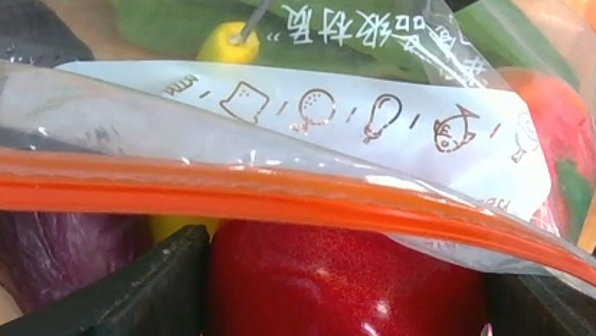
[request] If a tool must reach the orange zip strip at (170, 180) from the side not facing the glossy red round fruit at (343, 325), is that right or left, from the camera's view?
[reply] Left
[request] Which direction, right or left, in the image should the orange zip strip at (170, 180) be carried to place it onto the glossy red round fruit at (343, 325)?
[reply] Right
